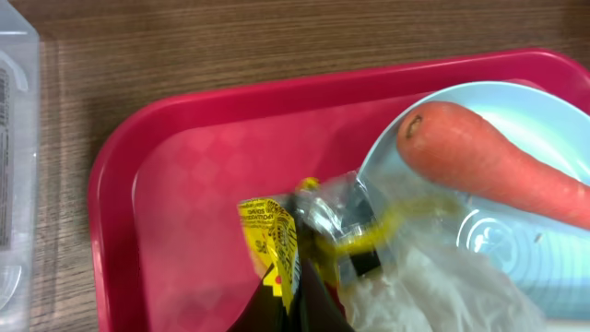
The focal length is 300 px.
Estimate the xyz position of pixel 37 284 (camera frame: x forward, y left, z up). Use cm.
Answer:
(14.1, 12.3, -5.6)

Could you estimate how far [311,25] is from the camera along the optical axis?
0.186 metres

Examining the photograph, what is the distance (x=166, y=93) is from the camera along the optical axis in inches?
6.56

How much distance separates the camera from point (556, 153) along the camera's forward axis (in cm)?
18.3

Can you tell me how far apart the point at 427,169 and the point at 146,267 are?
0.486 feet

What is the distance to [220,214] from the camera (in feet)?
0.514

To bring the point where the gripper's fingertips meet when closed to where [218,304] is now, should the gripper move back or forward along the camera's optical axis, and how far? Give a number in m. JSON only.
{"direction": "forward", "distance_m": 0.053}

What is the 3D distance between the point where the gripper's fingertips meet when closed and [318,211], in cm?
2.8

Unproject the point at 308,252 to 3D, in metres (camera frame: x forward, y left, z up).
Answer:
(0.116, -0.005, -0.033)

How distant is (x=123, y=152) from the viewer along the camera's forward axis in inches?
5.74

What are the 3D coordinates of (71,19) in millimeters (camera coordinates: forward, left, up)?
(168, 127, 83)

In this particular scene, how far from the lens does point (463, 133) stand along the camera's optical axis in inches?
5.40

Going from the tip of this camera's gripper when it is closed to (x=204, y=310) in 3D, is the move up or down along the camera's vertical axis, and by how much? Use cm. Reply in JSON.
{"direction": "down", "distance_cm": 3.7}

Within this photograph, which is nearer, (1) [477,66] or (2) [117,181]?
(2) [117,181]

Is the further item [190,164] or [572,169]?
[572,169]

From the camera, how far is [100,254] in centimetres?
13.0

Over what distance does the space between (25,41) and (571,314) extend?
0.322 m

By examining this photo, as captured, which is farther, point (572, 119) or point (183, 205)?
point (572, 119)

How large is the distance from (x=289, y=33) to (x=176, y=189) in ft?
0.372

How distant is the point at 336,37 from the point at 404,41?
0.149ft

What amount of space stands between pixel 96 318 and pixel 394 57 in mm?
218

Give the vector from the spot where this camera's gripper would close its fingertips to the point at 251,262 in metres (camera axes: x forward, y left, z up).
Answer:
(0.059, 0.022, -0.015)

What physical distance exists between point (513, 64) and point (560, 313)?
0.484ft

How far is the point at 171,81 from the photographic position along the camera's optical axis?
0.552 feet

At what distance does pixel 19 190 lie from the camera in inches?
5.24
